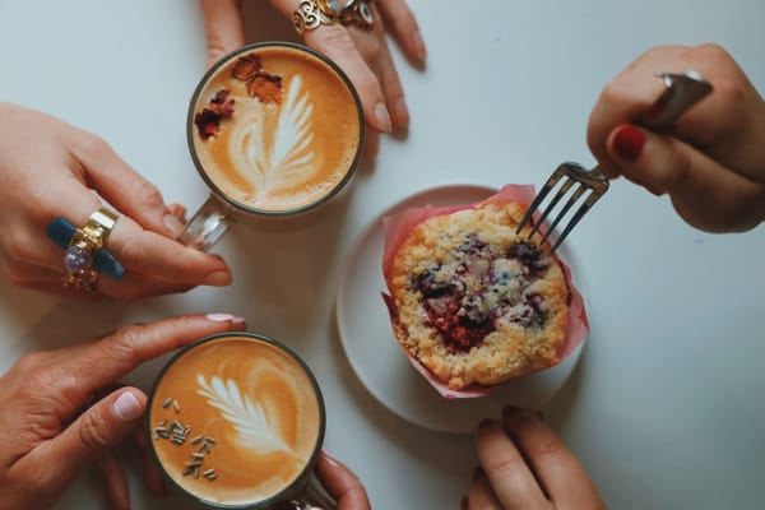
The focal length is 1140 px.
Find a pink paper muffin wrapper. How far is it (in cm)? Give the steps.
Pixel: (423, 213)
Edges: (398, 213), (564, 358)
Size in the image = √((564 − 398)² + (358 − 213)²) = 220 px
Real size ≈ 11.9 cm
Depth = focal length × real size ÷ size in the image = 1140 × 11.9 ÷ 220 = 61.7 cm
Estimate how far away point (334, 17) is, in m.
0.651
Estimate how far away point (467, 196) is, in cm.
64.9
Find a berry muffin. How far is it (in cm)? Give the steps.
Pixel: (477, 297)
Edges: (413, 227), (542, 367)
Size in the image = √((542 − 413)² + (367 − 227)²) = 190 px
Real size ≈ 10.1 cm
Depth = focal length × real size ÷ size in the image = 1140 × 10.1 ÷ 190 = 60.6 cm
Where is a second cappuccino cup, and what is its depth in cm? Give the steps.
Pixel: (270, 137)
Edges: (194, 246), (324, 55)
Size in the image = √((324 − 194)² + (246 − 55)²) = 231 px
Real size ≈ 12.7 cm
Depth = focal length × real size ÷ size in the image = 1140 × 12.7 ÷ 231 = 62.7 cm
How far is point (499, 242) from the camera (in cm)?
60.5
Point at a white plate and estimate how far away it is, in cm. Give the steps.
Pixel: (392, 358)
Edges: (353, 241), (483, 417)
Size in the image = √((483 − 353)² + (417 − 241)²) = 219 px
Real size ≈ 12.5 cm
Depth = focal length × real size ÷ size in the image = 1140 × 12.5 ÷ 219 = 65.1 cm
